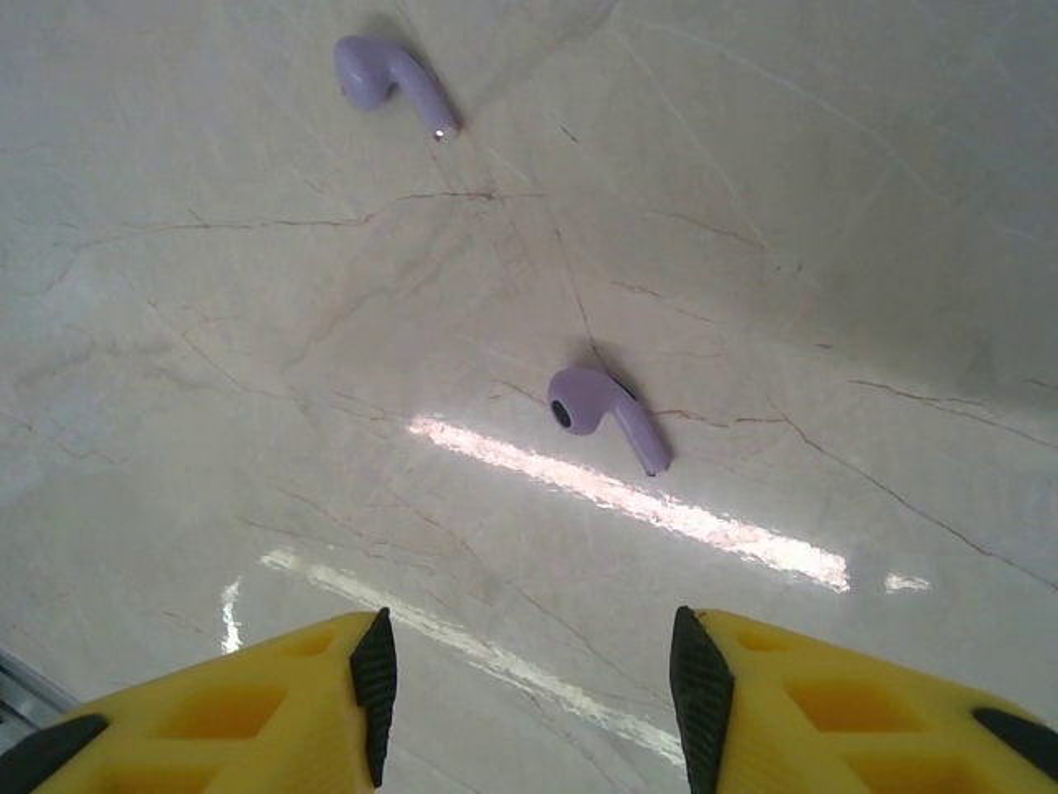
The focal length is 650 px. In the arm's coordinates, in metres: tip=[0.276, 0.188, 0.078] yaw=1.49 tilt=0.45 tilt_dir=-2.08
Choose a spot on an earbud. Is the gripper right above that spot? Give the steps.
Earbud: pixel (582, 396)
Spot straight below the gripper: (648, 473)
Offset right in the picture ≈ -0.013 m
Offset up in the picture ≈ 0.020 m
Picture right, in the arm's axes = (cos(yaw), sin(yaw)) = (cos(1.49), sin(1.49)) = (0.081, 0.997)
Picture up, in the arm's axes = (-sin(yaw), cos(yaw)) = (-0.997, 0.081)
Move = offset right × picture right + offset up × picture up = -0.013 × (0.081, 0.997) + 0.020 × (-0.997, 0.081) = (-0.021, -0.011) m
Target = tip + move = (0.276, 0.188) + (-0.021, -0.011) = (0.255, 0.177) m
Length of the move = √((-0.021)² + (-0.011)²) = 0.024 m
Lined up (within 0.02 m)? 0.024 ≥ 0.02, so no
